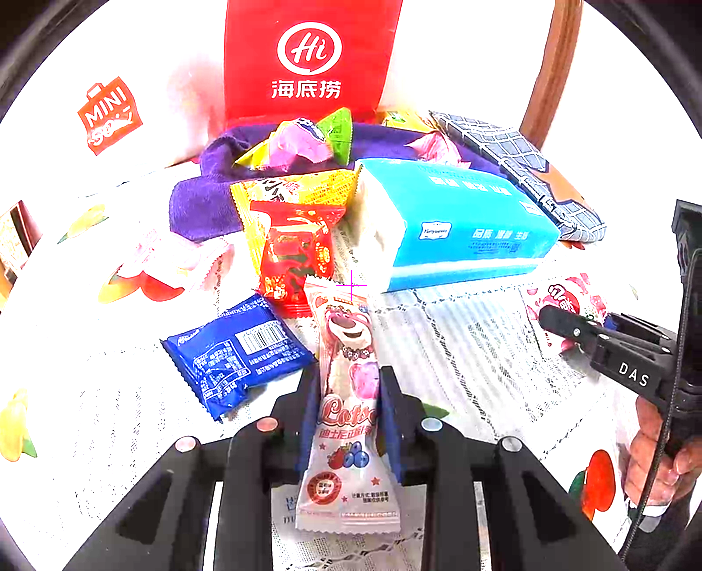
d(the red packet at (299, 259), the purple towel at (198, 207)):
101 mm
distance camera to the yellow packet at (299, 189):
154 mm
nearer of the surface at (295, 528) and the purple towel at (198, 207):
The surface at (295, 528)
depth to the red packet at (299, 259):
138 mm
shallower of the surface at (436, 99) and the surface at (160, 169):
The surface at (160, 169)
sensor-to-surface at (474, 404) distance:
124 mm
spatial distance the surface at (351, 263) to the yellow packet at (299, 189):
61 mm
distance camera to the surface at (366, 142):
340 mm
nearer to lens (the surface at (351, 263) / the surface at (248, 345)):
The surface at (248, 345)
